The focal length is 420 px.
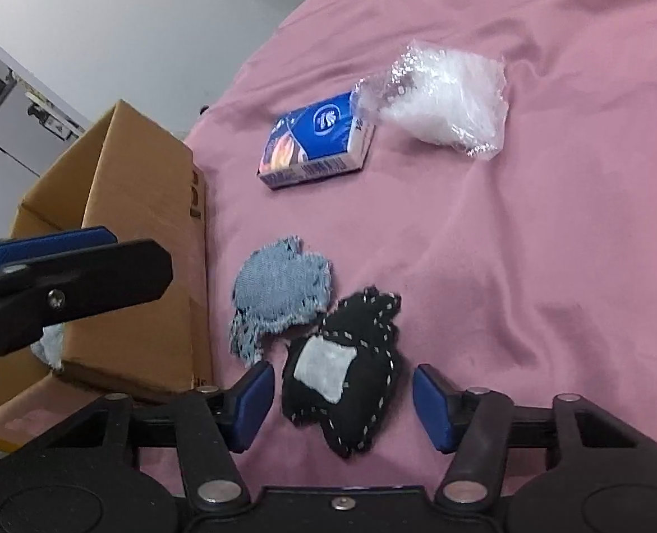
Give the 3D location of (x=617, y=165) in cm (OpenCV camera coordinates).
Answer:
(11.8, -4.2, 13.9)

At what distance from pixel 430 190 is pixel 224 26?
4.443ft

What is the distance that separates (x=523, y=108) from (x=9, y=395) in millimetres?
373

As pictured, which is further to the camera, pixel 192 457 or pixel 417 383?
pixel 417 383

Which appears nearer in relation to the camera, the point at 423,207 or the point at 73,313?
the point at 73,313

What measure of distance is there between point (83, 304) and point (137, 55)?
1295 mm

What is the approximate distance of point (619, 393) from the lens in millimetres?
104

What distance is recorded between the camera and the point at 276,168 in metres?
0.25

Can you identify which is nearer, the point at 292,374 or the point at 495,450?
the point at 495,450

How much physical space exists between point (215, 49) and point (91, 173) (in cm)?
116.7

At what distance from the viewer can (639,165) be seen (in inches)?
5.21

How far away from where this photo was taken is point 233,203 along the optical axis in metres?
0.29

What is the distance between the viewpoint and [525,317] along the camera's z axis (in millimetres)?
138

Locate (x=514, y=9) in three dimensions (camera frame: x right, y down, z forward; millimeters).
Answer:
(115, -162, 208)

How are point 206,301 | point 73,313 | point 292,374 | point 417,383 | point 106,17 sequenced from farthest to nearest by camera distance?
point 106,17, point 206,301, point 292,374, point 417,383, point 73,313

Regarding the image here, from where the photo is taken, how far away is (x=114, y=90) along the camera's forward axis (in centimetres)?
107.4

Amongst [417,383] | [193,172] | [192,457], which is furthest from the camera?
[193,172]

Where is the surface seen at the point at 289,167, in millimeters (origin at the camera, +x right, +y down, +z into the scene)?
(-24, -59, 246)

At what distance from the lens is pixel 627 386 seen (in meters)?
0.10

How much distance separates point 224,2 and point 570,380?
1.48m

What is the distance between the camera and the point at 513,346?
136 mm

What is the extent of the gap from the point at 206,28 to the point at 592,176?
138.8 centimetres

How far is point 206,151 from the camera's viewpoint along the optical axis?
0.34 m
